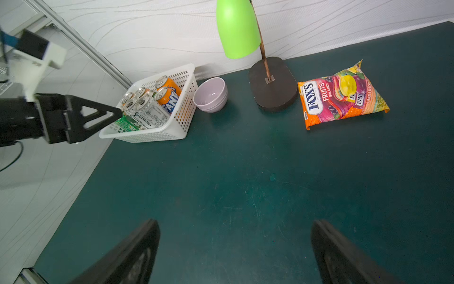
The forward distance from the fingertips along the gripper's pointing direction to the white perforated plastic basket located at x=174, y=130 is 38.8 centimetres.
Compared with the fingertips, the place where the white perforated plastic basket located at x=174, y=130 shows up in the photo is higher.
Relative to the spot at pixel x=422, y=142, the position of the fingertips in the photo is lower.
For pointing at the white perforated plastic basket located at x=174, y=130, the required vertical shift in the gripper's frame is down.
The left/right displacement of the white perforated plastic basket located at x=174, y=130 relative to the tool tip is 18.1 centimetres left.
